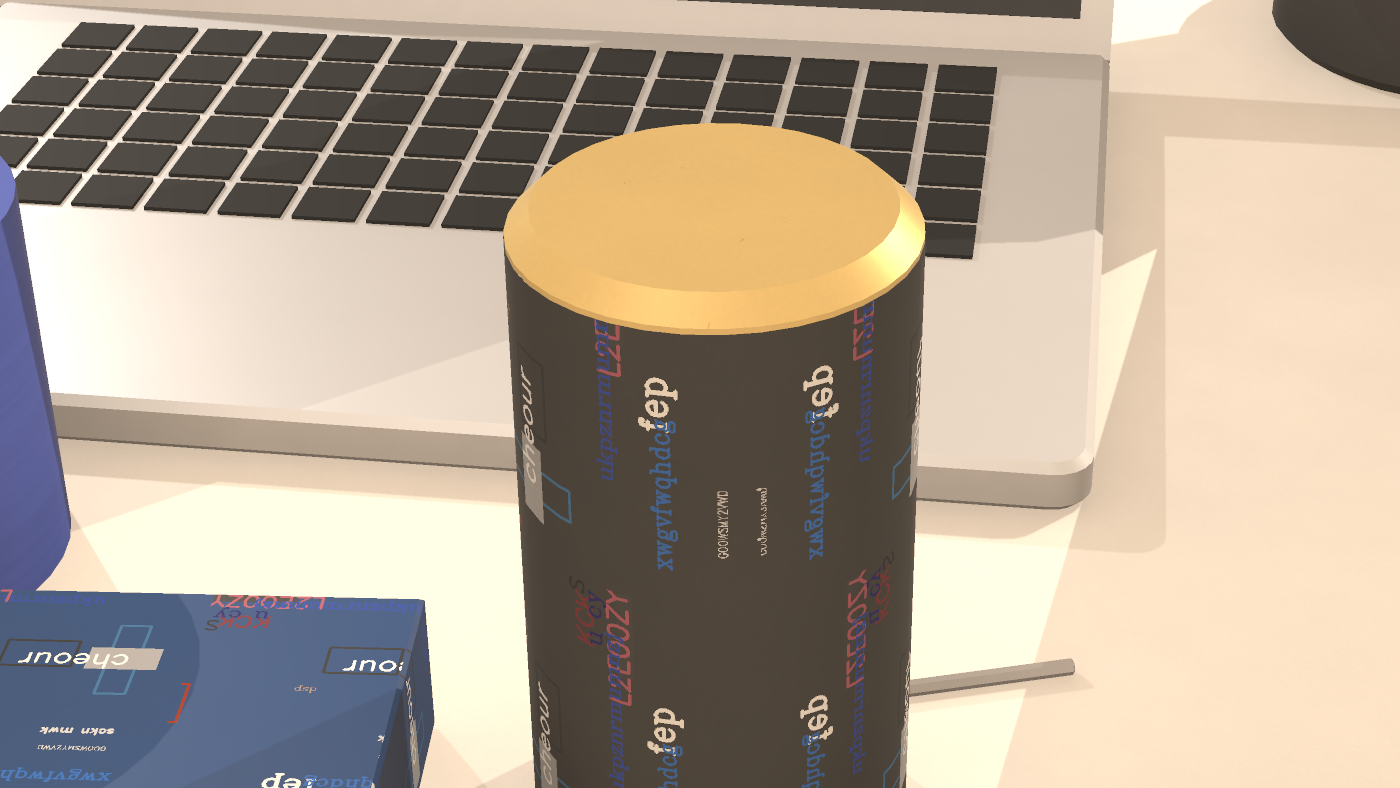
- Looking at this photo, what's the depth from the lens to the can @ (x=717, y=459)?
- around 39.1 centimeters
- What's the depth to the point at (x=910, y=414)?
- around 41.1 centimeters
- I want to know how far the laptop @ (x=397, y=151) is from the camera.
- around 67.6 centimeters
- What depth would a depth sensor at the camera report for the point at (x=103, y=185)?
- around 65.9 centimeters
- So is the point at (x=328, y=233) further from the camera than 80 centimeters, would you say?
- no
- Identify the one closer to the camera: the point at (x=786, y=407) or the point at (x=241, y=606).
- the point at (x=786, y=407)
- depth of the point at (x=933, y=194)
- around 64.8 centimeters
